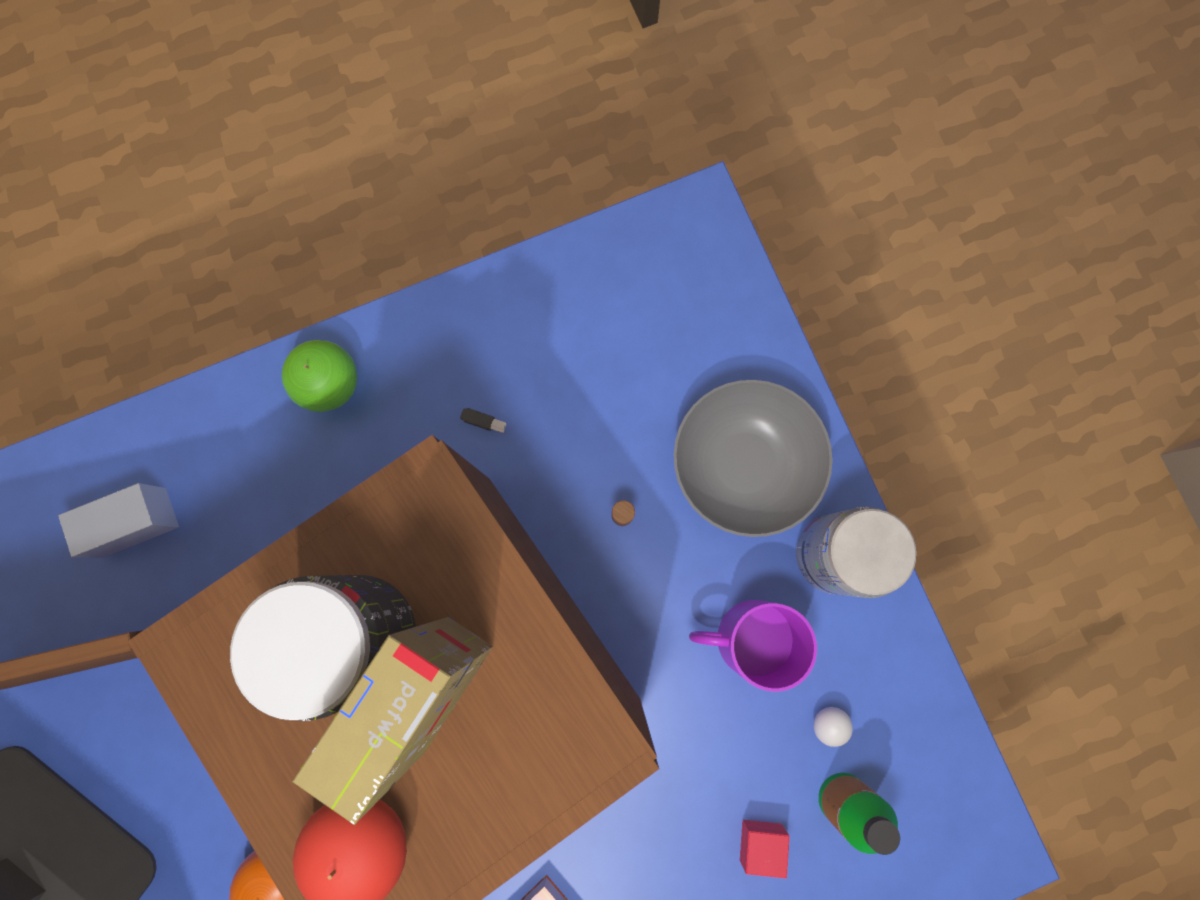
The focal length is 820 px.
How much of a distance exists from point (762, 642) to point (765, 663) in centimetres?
2.3

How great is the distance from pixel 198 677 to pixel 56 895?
1.497ft

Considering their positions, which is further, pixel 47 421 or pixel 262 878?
pixel 47 421

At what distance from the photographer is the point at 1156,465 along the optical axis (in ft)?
6.02

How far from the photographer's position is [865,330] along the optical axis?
6.176 ft

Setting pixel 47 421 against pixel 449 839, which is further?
pixel 47 421

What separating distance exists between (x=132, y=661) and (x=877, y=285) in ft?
5.38

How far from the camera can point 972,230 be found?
1.92 m

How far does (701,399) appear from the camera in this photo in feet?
2.92

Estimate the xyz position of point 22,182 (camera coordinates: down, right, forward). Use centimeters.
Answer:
(-63.1, -136.2, 194.2)

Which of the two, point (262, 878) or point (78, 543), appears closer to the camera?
point (262, 878)

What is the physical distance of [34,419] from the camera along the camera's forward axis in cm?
186.0

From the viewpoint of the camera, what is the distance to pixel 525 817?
2.007 ft

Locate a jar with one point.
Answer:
(313, 642)

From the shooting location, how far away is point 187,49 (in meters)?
1.99

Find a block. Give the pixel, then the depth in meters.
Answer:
[764, 849], 0.834 meters

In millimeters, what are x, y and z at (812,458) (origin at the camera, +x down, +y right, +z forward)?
(9, 234, 906)

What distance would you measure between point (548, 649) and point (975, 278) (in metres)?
1.65

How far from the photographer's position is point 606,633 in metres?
0.91
